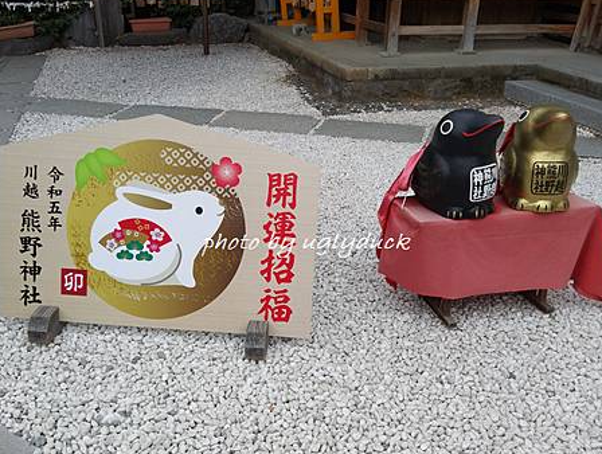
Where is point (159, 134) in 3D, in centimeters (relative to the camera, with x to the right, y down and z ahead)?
(-54, -35, 231)

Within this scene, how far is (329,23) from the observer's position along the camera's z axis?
903 cm

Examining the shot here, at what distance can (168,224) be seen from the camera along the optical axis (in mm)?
2375

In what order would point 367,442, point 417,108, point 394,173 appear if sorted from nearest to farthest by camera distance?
point 367,442 → point 394,173 → point 417,108

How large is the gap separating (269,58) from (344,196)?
5429mm

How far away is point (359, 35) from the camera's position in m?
7.82

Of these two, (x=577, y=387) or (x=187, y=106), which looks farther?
(x=187, y=106)

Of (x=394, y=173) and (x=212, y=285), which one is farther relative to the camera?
(x=394, y=173)

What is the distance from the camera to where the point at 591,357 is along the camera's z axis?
2.50m

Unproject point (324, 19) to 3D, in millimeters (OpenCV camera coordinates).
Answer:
(341, -3003, 8800)

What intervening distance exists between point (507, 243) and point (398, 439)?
103 centimetres

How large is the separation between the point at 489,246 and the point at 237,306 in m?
1.11

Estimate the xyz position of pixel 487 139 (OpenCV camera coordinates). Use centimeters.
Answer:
(74, -35, 241)

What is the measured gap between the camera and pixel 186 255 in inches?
94.3

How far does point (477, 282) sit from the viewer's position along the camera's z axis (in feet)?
8.65

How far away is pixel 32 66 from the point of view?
831cm

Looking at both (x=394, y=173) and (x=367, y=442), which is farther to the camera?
(x=394, y=173)

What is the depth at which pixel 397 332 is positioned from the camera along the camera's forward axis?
2.65 m

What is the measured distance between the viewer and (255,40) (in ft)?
33.6

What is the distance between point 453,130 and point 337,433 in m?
1.24

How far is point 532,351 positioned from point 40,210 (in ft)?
6.96

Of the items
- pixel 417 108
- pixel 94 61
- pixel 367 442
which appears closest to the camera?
pixel 367 442

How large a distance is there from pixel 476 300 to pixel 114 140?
5.94ft
